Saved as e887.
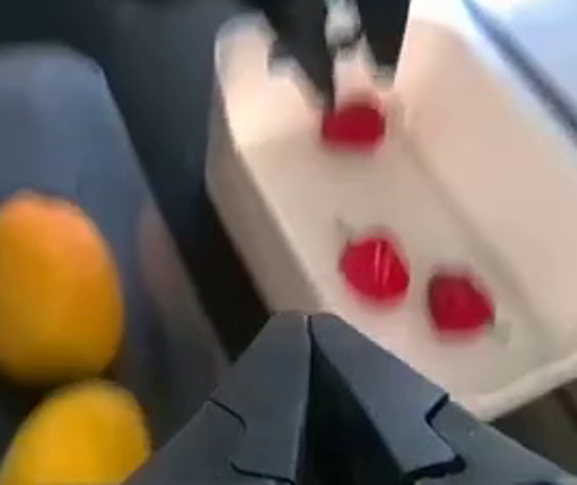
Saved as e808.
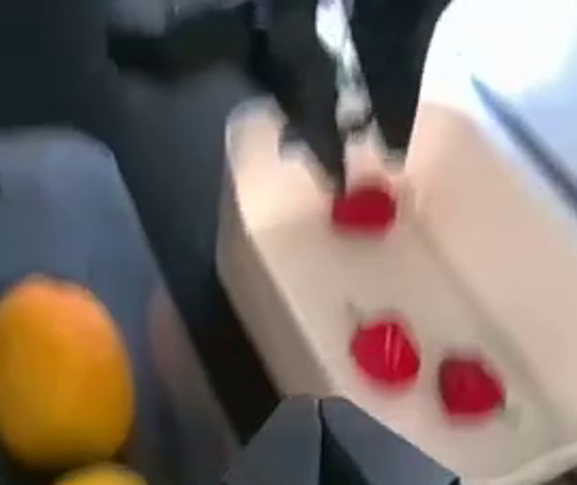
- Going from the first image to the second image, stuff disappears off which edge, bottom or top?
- Bottom
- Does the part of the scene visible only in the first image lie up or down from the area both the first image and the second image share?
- Down
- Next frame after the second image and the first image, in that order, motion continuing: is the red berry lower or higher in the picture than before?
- Higher
